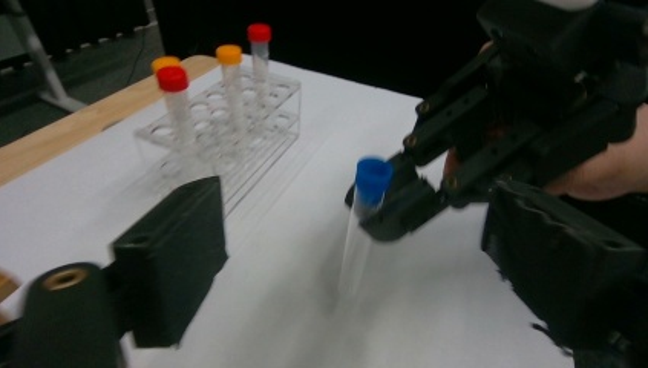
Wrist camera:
How much distance separates the camera from the surface at (464, 80) (cm)? Number only.
18.0
Is it the case that the surface at (484, 316) lies farther from the camera than the surface at (501, 62)? Write 1 for yes and 0 for no.
1
What is the Euclidean distance between the surface at (42, 83) and the surface at (501, 62) (cm)? Number only.
215.5
